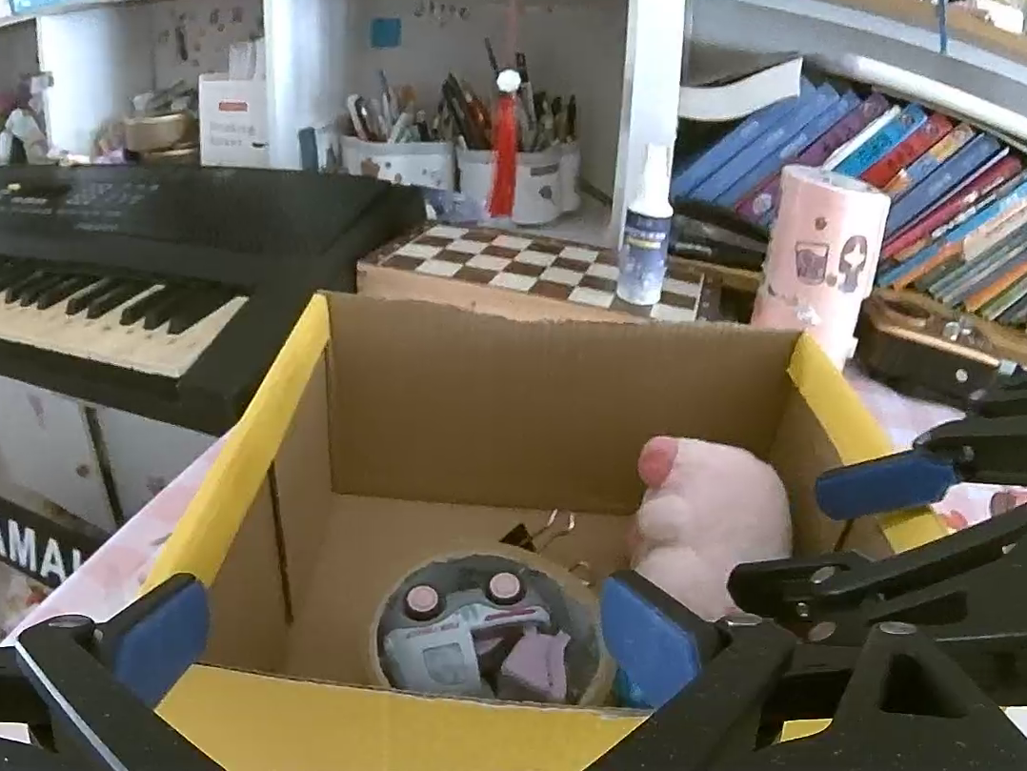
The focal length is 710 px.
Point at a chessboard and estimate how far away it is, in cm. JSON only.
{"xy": [475, 267], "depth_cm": 55.5}
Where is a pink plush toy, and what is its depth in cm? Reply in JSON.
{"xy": [714, 508], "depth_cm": 26.6}
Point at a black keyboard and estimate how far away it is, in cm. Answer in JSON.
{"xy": [136, 288], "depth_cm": 59.2}
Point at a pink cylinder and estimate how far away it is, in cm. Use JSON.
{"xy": [830, 228], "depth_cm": 42.2}
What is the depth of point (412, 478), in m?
0.37
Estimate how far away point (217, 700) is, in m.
0.15
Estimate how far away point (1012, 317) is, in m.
0.54
